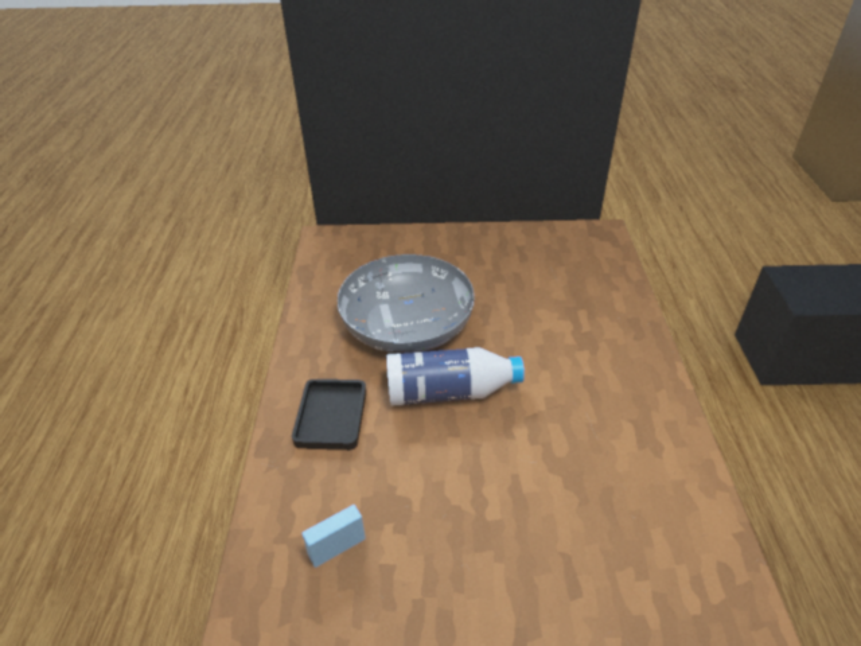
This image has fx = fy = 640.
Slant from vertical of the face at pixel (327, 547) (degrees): 0°
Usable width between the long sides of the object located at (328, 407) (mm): 63 mm
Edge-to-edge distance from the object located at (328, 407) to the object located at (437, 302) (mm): 45 mm
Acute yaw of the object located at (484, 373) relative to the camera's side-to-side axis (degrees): 5°
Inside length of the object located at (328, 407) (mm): 84 mm
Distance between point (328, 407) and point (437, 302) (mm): 224 mm
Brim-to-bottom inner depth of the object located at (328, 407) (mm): 9 mm
